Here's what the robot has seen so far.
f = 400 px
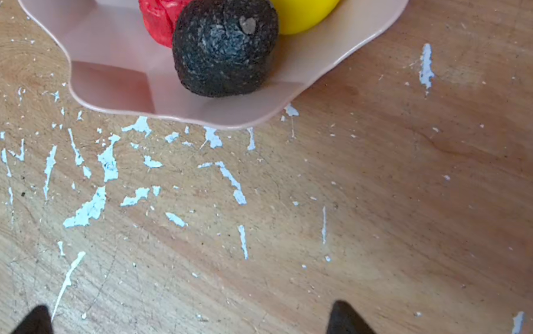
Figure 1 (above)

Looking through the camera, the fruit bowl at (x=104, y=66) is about 24.3 centimetres away.
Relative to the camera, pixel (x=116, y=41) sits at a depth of 26.1 centimetres.
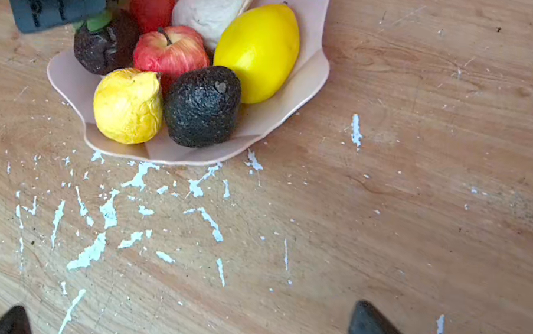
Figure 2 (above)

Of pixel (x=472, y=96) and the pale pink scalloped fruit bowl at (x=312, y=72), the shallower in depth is the pale pink scalloped fruit bowl at (x=312, y=72).
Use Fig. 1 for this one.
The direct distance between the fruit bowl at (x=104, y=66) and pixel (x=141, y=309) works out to 15.1 centimetres.
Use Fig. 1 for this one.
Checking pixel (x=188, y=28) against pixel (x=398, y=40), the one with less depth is pixel (x=188, y=28).
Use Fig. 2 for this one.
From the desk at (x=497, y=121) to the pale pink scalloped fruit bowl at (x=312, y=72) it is 15.7 centimetres.
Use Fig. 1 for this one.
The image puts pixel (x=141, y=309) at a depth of 26.7 centimetres.
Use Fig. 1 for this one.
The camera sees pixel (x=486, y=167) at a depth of 26.6 centimetres.
